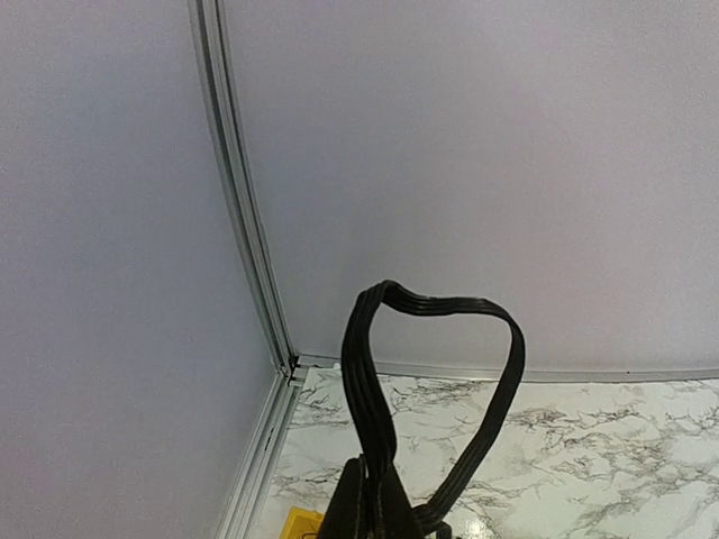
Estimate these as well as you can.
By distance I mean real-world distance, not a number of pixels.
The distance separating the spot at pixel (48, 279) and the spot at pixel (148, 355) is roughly 146 millimetres.
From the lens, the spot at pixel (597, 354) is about 561 millimetres away.
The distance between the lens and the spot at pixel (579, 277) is 482 millimetres.
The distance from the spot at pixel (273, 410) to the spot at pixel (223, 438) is 131 millimetres.
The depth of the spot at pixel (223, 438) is 484 millimetres.
